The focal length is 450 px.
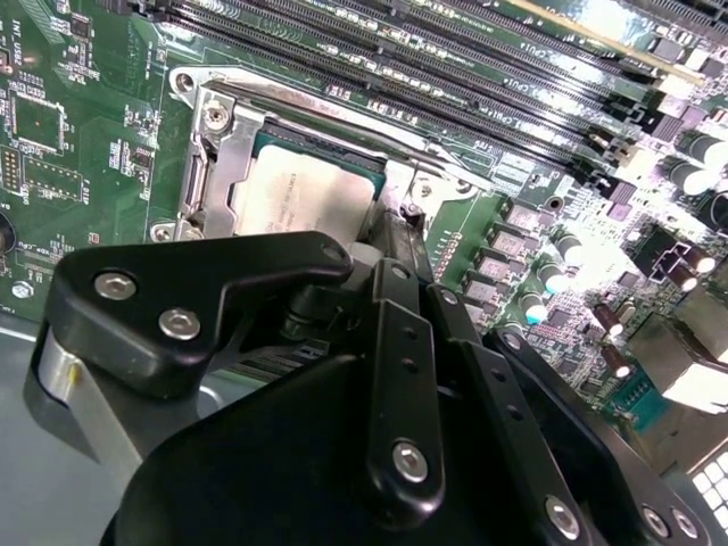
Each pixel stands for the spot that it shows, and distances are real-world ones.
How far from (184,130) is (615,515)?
0.15 m

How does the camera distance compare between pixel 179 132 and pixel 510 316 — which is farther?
pixel 510 316

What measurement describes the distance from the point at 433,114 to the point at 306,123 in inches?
1.57

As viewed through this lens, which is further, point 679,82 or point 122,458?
point 679,82

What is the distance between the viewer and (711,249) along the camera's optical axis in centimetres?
15.8

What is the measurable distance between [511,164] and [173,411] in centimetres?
12.3

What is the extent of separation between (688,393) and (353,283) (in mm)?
127

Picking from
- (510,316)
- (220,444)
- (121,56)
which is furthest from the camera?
(510,316)

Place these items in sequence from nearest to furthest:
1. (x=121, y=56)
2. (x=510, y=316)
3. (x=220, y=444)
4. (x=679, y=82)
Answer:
(x=220, y=444), (x=679, y=82), (x=121, y=56), (x=510, y=316)

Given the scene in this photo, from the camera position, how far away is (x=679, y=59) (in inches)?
5.07

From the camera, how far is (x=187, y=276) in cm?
8.4

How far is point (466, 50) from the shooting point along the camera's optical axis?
0.424ft

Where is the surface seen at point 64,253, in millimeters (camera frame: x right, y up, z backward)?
(-116, 6, -173)

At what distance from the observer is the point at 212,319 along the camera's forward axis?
0.255ft

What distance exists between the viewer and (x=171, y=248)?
0.09 m

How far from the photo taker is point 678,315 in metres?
0.17

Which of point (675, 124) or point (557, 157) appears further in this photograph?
point (557, 157)

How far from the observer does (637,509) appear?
8.0 cm

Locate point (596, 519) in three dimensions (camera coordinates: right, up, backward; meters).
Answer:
(0.045, -0.048, -0.086)

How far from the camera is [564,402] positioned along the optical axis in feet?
0.35

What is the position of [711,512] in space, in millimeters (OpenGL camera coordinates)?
(121, -84, -155)

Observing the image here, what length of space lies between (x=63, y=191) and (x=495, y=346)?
0.16 meters
